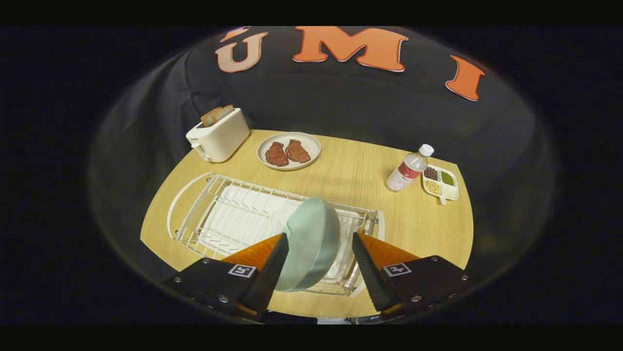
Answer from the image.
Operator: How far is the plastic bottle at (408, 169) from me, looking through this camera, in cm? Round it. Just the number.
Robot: 31
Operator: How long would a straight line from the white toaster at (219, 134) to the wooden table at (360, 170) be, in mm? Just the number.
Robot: 438
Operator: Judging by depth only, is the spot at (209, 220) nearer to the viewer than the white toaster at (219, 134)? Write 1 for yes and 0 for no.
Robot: 1
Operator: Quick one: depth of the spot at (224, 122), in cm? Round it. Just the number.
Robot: 39
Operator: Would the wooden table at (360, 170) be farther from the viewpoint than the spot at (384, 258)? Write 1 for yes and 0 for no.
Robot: 1
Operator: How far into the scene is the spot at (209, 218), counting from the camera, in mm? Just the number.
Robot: 343
